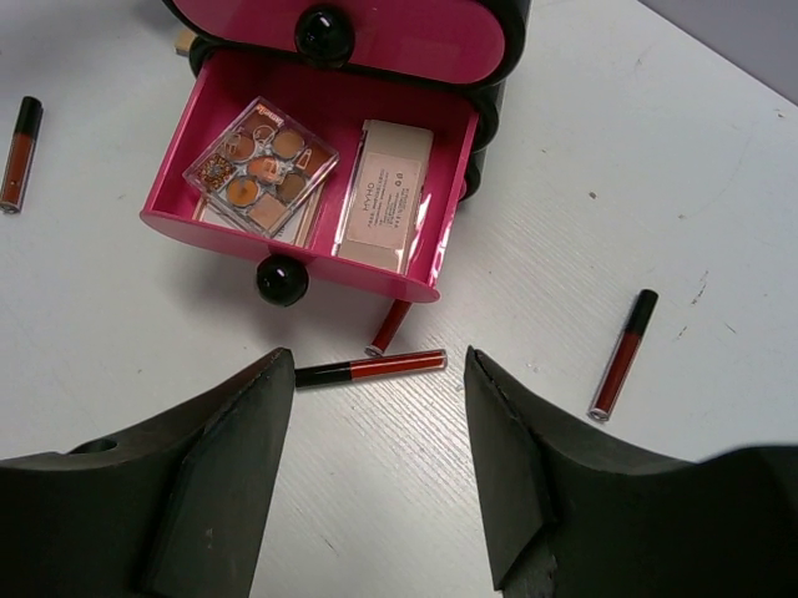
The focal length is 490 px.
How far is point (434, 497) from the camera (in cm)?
30.9
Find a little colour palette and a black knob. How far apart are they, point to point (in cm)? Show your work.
Little colour palette: pixel (262, 168), depth ≈ 29.7 cm
Black knob: pixel (326, 31), depth ≈ 23.8 cm
Offset in the image plane ≈ 7.0 cm
Depth offset = 29.7 − 23.8 = 5.9 cm
Straight-line distance = √(offset in the image plane² + depth offset²) = √(7.0² + 5.9²) = 9.2 cm
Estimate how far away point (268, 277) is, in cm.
26.9
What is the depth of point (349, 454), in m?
0.317
